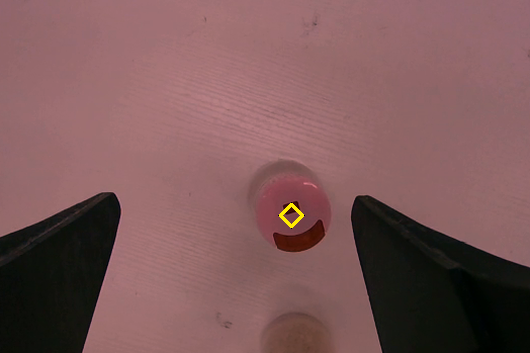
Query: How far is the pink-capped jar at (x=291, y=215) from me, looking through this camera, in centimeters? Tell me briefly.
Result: Somewhere near 23.8 cm.
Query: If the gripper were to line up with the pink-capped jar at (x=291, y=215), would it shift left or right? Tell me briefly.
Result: Easy: right.
